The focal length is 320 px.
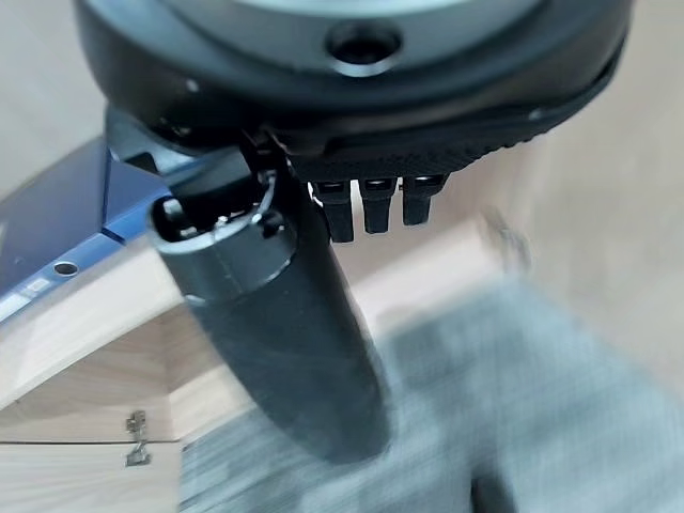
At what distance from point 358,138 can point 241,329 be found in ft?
0.156

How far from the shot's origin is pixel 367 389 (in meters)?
0.110

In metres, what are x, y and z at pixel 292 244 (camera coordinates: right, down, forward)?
(-0.010, -0.005, 0.068)

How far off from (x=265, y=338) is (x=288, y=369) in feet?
0.047

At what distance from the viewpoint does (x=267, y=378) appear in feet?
0.281

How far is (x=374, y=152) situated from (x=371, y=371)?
7.5 centimetres

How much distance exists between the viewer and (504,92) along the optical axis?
5.3cm

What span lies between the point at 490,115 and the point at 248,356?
72 mm

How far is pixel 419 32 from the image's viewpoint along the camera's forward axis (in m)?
0.048

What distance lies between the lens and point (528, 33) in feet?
0.157

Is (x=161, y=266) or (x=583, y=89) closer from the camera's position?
(x=583, y=89)

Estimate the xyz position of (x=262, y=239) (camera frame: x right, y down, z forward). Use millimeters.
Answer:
(-15, -5, 61)

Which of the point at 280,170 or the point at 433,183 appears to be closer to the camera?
the point at 280,170

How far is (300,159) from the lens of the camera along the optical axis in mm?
65

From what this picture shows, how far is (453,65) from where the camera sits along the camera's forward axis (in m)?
0.050

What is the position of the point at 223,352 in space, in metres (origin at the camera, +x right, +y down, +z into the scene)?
(-0.028, 0.020, 0.077)

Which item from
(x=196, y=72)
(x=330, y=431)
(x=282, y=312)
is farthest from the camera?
(x=330, y=431)

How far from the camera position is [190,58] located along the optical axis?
0.149 ft

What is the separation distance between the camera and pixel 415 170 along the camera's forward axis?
0.238 feet

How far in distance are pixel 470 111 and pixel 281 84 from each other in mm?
32

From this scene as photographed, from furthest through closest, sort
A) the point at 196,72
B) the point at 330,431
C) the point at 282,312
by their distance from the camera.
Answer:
the point at 330,431 > the point at 282,312 > the point at 196,72

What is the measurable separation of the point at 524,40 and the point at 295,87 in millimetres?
35
